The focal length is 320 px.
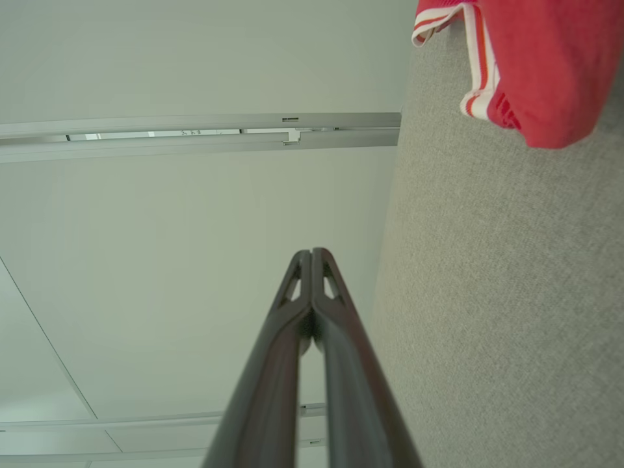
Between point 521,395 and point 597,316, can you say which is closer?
point 597,316

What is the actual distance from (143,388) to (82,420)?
300 millimetres

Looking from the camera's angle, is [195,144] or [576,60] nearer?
[576,60]

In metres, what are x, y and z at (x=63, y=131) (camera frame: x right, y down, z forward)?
(-0.477, -0.197, 0.586)

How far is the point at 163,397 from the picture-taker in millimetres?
1017

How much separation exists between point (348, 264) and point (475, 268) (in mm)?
587

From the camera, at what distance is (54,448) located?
1.14 metres

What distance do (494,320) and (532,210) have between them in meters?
0.07

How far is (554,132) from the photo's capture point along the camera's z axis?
0.11 metres

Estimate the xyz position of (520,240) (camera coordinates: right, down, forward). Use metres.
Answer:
(0.110, 0.004, 0.172)

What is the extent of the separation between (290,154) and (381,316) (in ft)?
1.19

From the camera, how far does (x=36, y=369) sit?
2.983 feet

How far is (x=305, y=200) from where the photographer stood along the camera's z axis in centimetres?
69.3

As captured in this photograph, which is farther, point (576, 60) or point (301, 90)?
point (301, 90)

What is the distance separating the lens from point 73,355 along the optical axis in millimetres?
892

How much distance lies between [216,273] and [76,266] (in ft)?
1.08

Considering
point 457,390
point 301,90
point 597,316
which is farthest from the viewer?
point 301,90

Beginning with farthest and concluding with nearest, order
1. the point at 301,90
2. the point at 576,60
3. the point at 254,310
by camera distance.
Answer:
the point at 254,310 → the point at 301,90 → the point at 576,60

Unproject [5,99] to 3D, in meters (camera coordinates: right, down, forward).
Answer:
(-0.567, -0.250, 0.549)

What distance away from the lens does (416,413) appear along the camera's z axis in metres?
0.33

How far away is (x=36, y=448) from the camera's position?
113.7 cm

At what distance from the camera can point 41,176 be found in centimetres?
62.3

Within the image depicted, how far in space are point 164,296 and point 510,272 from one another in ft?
2.62
